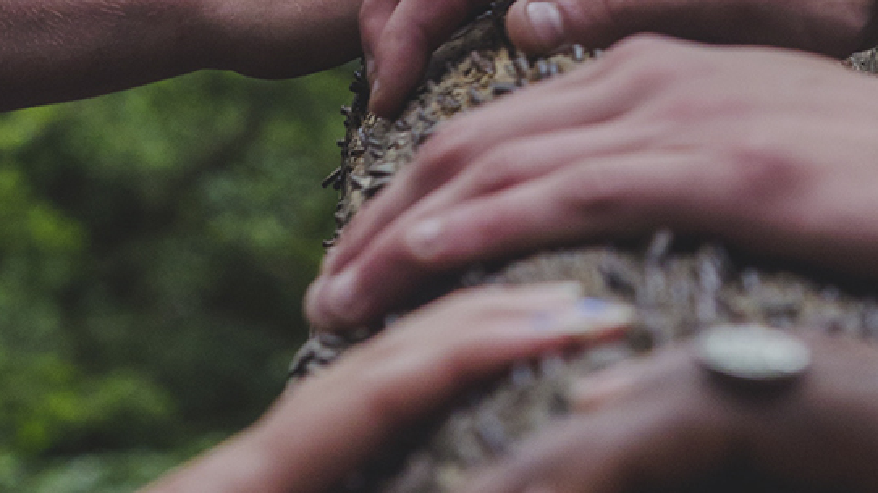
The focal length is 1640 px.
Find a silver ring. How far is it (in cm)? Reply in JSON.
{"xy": [754, 354], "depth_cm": 32.5}
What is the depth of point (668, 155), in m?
0.375
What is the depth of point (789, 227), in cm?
37.0
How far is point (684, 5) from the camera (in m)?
0.470
